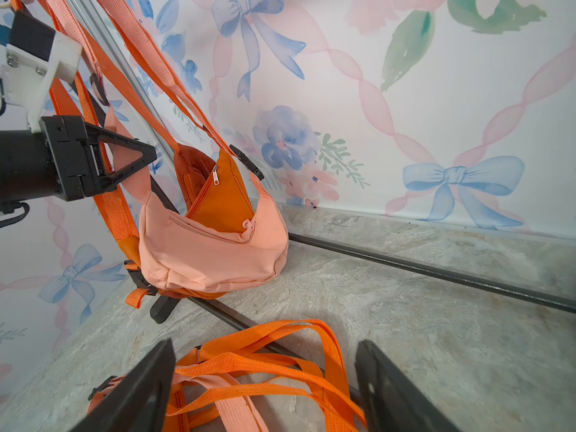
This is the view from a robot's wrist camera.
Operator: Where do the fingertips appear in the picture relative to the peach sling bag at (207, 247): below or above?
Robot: below
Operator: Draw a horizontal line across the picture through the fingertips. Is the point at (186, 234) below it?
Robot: no
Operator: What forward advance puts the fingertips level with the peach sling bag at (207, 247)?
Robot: about 10.7 in
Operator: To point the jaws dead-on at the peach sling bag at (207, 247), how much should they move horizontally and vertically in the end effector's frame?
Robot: left 4.1 in, down 5.2 in
